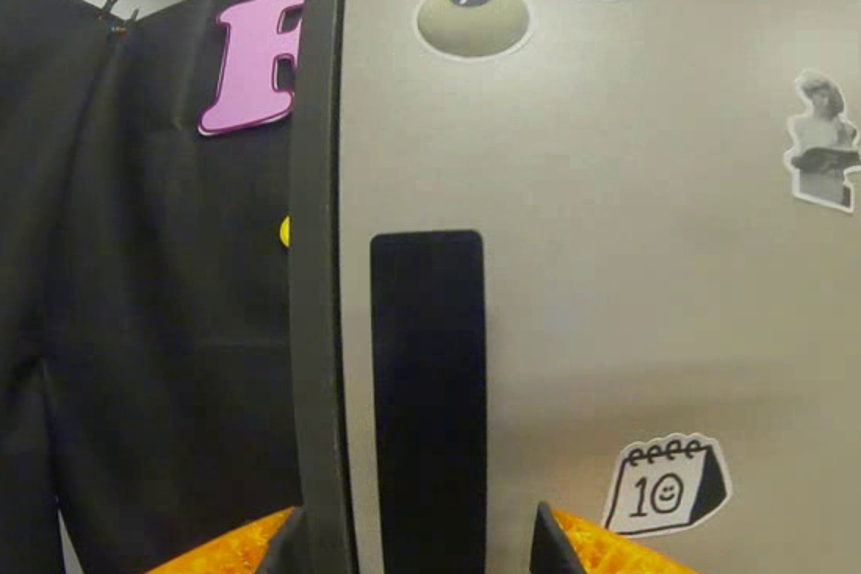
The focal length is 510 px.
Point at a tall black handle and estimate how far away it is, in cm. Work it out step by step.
Location: (428, 434)
Endpoints: (375, 440), (486, 437)
Apparent span = sqrt((486 - 375)^2 + (440 - 437)^2) = 111 px
Actual span: about 3.7 cm
Distance from the camera = focal length * actual span / apparent span = 510 * 3.7 / 111 = 17.0 cm
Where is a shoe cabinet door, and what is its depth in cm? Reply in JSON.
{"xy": [764, 324], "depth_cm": 15.0}
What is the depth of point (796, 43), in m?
0.142
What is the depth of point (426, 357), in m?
0.164
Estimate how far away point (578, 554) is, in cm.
11.7
